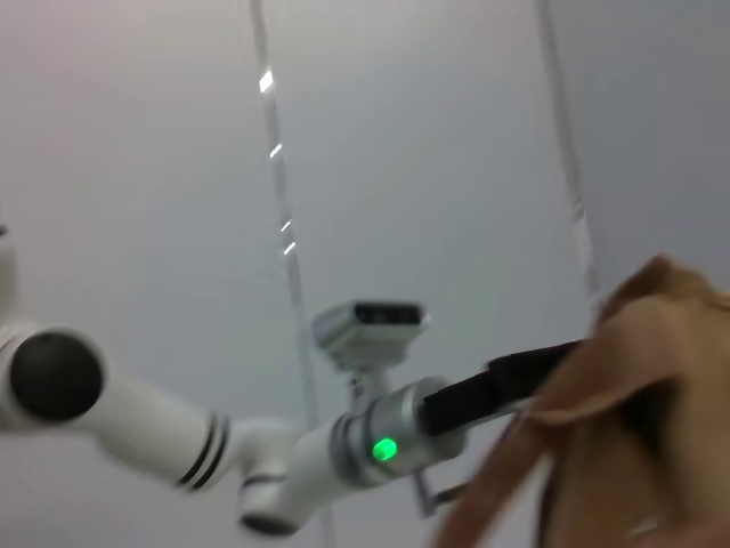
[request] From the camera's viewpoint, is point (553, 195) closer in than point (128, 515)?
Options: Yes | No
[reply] No
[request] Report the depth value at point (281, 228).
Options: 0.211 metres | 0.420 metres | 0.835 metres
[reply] 0.835 metres
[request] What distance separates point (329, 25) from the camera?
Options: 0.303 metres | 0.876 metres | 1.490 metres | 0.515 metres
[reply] 0.876 metres
